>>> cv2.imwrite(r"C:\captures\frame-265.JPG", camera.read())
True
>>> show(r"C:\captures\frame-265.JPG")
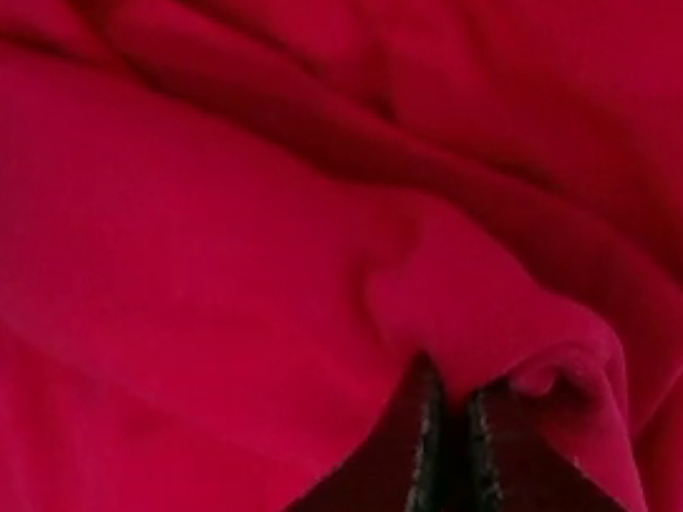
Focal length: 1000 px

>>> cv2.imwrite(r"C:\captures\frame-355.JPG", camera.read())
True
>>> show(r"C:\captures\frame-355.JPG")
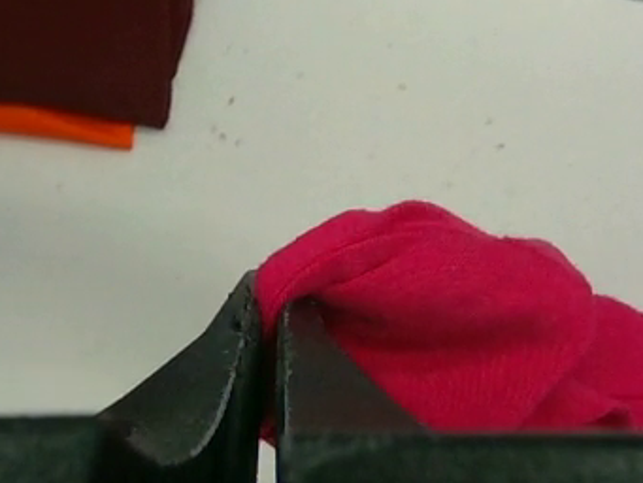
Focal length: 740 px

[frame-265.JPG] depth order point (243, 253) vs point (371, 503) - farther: Point (243, 253).
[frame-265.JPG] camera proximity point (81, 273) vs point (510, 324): Point (510, 324).
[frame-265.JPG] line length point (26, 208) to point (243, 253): 5.0 centimeters.
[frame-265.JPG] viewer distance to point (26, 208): 19.7 centimeters.
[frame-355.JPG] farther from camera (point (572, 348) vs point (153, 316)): Point (153, 316).
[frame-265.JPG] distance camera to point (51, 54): 19.9 centimeters.
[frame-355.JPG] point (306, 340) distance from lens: 11.0 centimeters.
